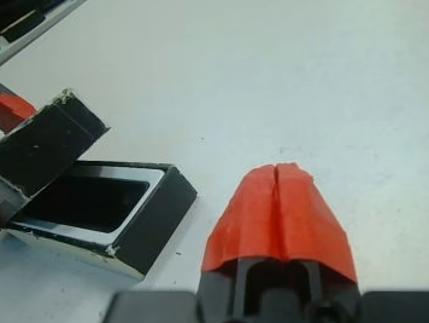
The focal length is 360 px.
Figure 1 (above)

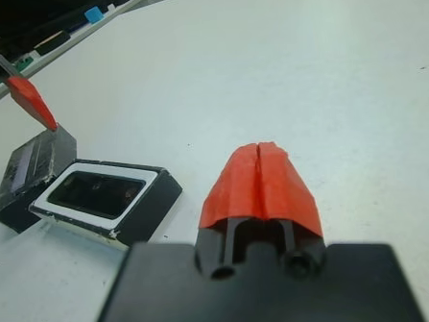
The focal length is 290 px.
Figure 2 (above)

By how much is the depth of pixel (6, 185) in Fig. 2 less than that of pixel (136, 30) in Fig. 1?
222 millimeters
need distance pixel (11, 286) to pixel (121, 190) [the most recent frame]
about 99 millimeters
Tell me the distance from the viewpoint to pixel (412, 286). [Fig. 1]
about 94 millimeters
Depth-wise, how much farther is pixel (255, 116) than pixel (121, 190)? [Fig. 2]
about 31 millimeters
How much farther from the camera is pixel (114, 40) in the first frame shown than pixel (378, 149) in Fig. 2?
364 millimeters
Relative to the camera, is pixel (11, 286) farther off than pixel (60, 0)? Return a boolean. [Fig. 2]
false
